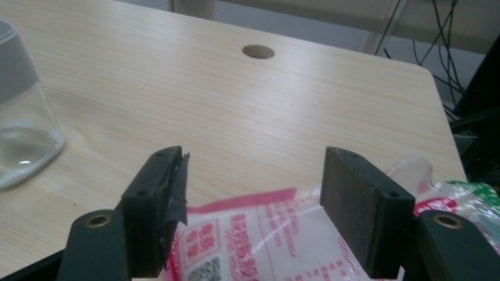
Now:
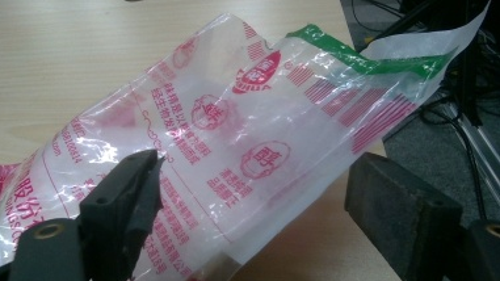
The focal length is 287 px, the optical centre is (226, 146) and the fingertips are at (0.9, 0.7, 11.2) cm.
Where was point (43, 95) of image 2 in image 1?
[176, 130]
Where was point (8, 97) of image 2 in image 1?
[144, 121]
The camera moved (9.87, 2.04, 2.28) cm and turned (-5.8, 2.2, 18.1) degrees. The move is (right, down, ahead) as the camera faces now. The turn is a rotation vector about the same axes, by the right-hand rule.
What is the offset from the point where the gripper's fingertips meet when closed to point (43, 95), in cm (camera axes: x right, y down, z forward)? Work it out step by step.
In image 1: (176, 130)
Lens distortion: small
Without the rotation = (176, 130) rotated by (5.8, -2.2, -18.1) degrees = (157, 119)
Parallax in x = 157 - 43 = 114 px
Pixels from centre = 157 - 226 = -69 px
Depth = (focal length × move right - pixels from centre × move ahead) / parallax = (287 × 9.87 - (-69) × 2.28) / 114 = (2832.69 - (-157.32)) / 114 = 2990.01 / 114 = 26.2 cm
Right of the camera ≈ -16.9 cm
Down from the camera ≈ -4.8 cm
Offset = (right, down, depth) - fingertips = (-16.9, -4.8, 26.2) - (0.9, 0.7, 11.2) = (-17.8, -5.5, 15.0) cm
Between the fingers? no
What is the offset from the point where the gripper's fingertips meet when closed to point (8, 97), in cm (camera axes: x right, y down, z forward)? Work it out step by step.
In image 1: (144, 121)
Lens distortion: small
Without the rotation = (144, 121) rotated by (5.8, -2.2, -18.1) degrees = (123, 121)
Parallax in x = 123 - 8 = 115 px
Pixels from centre = 123 - 226 = -103 px
Depth = (focal length × move right - pixels from centre × move ahead) / parallax = (287 × 9.87 - (-103) × 2.28) / 115 = (2832.69 - (-234.84)) / 115 = 3067.53 / 115 = 26.7 cm
Right of the camera ≈ -20.6 cm
Down from the camera ≈ -4.6 cm
Offset = (right, down, depth) - fingertips = (-20.6, -4.6, 26.7) - (0.9, 0.7, 11.2) = (-21.5, -5.3, 15.5) cm
Between the fingers? no
